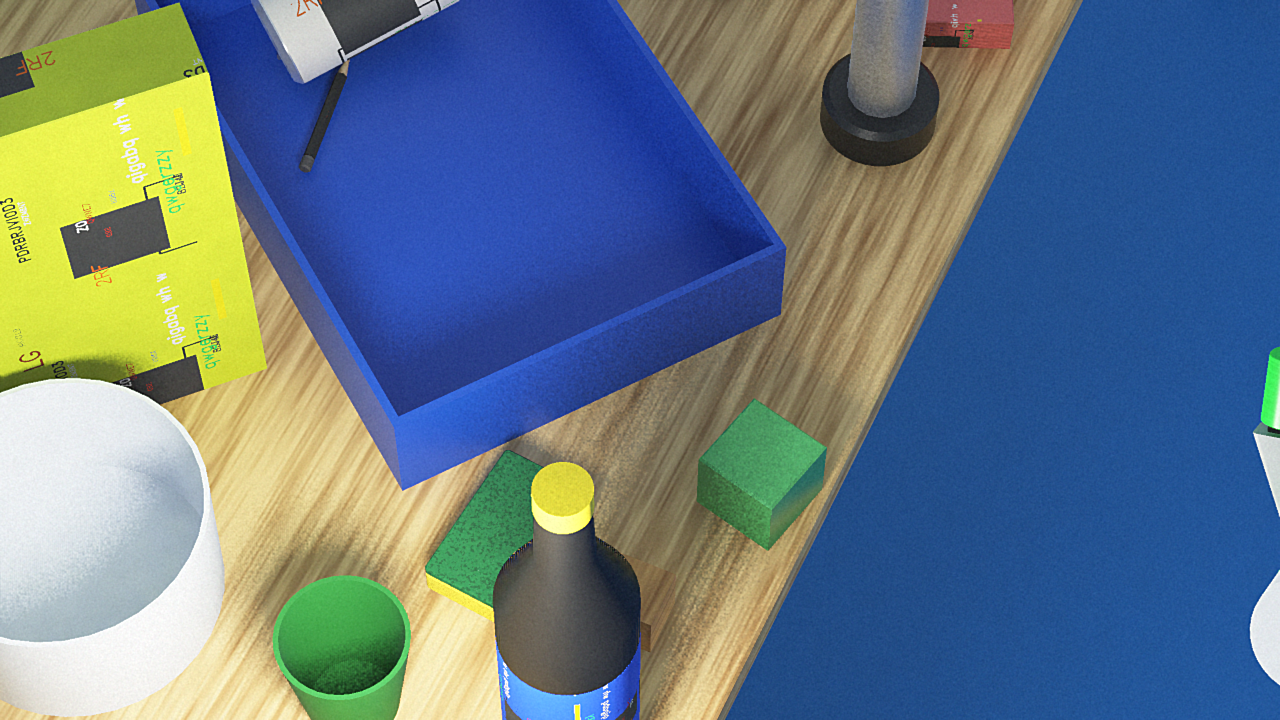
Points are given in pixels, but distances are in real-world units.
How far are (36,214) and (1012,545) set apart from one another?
1.290m

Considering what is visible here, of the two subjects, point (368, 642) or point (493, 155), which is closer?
point (368, 642)

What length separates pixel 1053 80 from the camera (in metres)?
2.935

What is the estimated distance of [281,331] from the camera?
5.939ft

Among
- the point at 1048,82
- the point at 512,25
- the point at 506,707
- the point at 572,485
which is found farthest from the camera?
the point at 1048,82

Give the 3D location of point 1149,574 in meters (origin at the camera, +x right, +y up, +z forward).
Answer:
(0.458, -0.193, 2.648)

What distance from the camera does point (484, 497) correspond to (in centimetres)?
172.2

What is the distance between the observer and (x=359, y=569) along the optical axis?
172.5cm

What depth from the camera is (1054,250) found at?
282.9 cm

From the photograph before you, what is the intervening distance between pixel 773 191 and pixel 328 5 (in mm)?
303

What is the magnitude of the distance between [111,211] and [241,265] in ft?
0.363

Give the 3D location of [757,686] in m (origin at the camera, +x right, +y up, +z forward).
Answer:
(0.103, -0.287, 2.588)

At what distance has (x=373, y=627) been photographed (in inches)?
65.32

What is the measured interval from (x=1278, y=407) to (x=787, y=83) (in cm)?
56.5

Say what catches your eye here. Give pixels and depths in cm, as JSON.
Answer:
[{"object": "cup", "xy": [344, 648], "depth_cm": 168.0}, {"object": "pencil", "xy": [324, 118], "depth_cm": 188.1}]

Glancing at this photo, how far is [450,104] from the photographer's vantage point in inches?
74.69

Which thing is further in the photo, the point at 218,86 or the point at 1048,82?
the point at 1048,82

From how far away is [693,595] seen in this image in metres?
1.717
